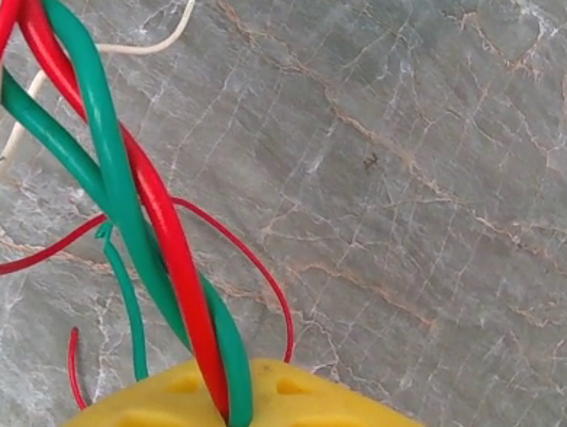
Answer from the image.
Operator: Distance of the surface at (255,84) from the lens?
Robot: 20.4cm
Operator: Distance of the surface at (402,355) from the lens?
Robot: 22.8cm
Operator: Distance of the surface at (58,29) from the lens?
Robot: 6.6cm
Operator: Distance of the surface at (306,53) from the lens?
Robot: 21.0cm
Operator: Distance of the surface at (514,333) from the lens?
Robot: 24.6cm
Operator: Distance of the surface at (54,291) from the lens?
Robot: 18.3cm
